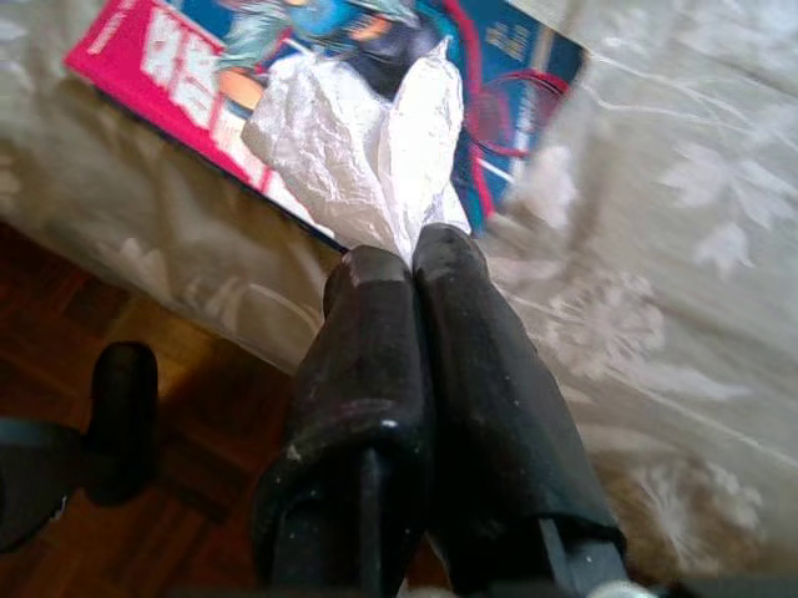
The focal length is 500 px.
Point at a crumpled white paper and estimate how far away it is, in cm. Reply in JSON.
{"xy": [355, 142], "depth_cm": 10.1}
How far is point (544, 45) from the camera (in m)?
0.236
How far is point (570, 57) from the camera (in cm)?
23.7
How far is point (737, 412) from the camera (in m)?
0.262
